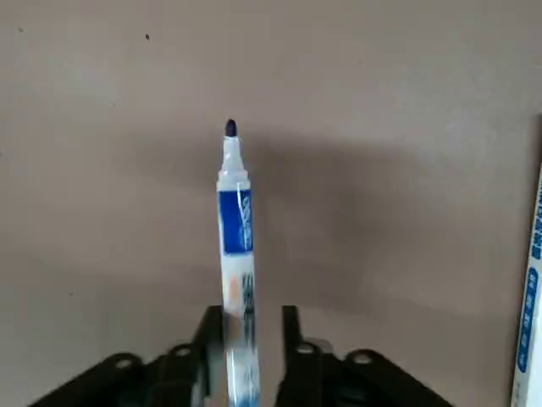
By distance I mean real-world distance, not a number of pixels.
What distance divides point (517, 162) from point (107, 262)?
0.273m

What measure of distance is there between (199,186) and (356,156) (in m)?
0.102

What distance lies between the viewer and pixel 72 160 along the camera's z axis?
0.796ft

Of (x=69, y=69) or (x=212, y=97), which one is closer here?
(x=212, y=97)

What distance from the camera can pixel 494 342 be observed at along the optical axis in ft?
0.603

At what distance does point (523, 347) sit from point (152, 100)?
26.4 centimetres

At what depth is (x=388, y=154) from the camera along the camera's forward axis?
0.600 ft

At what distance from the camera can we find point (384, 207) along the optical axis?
188mm

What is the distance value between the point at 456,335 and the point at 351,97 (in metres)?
0.150

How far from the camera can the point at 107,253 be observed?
0.248 metres

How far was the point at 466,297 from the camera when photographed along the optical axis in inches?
7.25

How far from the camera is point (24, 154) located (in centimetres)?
25.4

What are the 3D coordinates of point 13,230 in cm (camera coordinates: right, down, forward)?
(-21.6, 2.1, 27.1)

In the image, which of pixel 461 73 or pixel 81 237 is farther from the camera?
pixel 81 237

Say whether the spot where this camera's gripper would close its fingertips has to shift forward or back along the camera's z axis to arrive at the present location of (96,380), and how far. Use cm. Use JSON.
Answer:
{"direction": "back", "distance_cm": 6.1}

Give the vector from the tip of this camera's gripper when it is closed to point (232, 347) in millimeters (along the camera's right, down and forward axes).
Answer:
(-9, 7, -13)

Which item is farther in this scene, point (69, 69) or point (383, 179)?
point (69, 69)

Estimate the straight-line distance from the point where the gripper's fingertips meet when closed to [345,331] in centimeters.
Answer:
8.0

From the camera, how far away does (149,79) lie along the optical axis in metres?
0.215

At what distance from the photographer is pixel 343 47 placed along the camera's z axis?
0.590 feet

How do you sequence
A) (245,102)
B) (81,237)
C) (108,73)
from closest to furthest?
(245,102) < (108,73) < (81,237)

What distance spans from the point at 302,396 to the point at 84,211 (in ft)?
0.753

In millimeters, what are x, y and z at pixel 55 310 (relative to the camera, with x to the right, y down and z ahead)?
(-182, 89, 274)

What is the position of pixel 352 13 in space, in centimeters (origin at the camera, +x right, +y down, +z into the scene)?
(4.4, -10.3, 17.6)

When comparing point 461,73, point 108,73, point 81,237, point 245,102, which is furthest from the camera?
point 81,237

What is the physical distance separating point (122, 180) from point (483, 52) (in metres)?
0.231

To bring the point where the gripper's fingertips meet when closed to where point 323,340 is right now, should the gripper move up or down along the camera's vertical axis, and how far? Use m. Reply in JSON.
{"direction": "down", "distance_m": 0.033}
